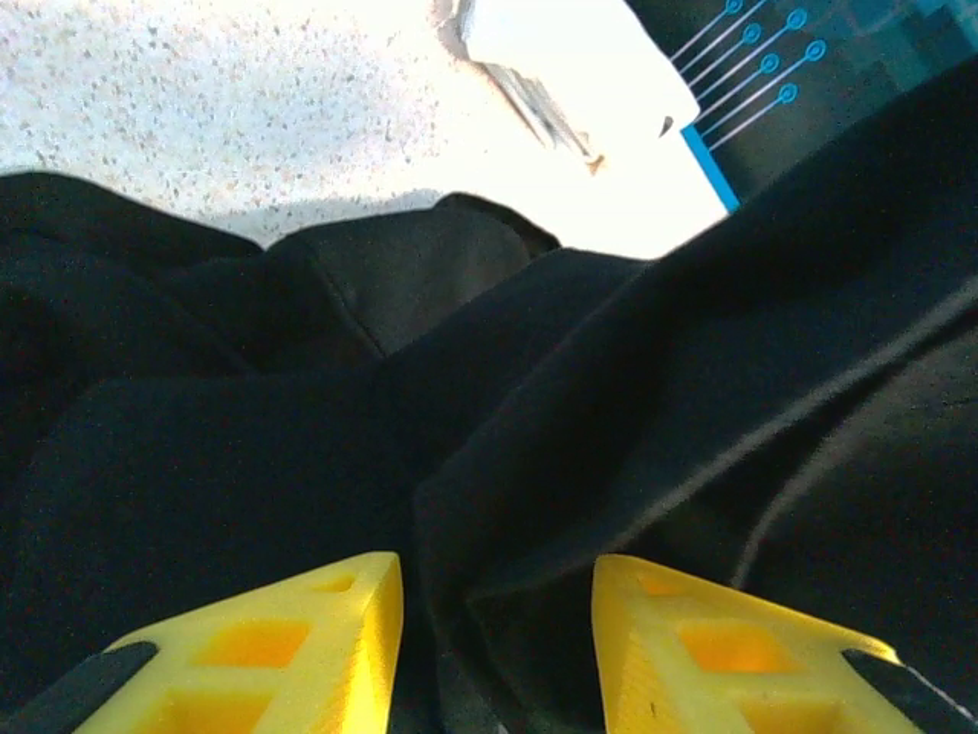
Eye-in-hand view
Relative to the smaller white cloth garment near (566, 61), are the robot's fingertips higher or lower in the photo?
lower
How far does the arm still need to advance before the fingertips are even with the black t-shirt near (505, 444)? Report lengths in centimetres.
0.6 cm
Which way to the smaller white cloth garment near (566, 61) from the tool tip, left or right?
right
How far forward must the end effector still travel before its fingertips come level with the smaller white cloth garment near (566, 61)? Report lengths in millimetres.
430 mm
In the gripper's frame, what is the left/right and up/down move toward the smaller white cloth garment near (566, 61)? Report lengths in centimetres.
4.8 cm right and 7.4 cm up
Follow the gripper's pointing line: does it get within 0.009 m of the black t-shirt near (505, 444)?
no
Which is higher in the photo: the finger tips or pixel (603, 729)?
the finger tips
